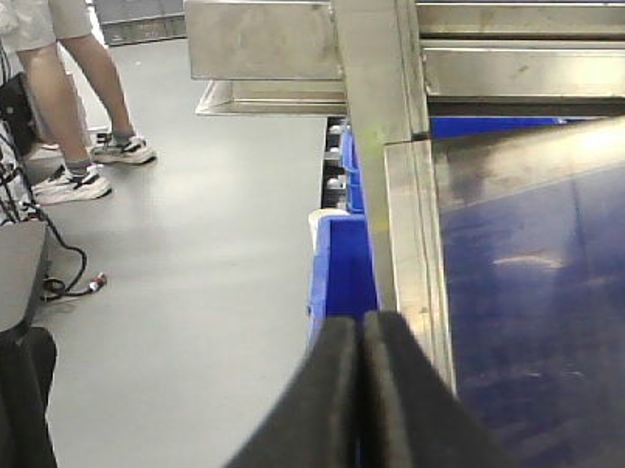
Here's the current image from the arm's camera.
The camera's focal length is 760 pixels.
Let me know the depth of the spot at x=321, y=380. No need to be exact. Answer: 97 millimeters
The spot at x=407, y=436 — depth? No need to be exact. Answer: 83 millimeters
How far away from the viewer does the spot at x=348, y=273 sit? No need to be exact. Answer: 1138 millimeters
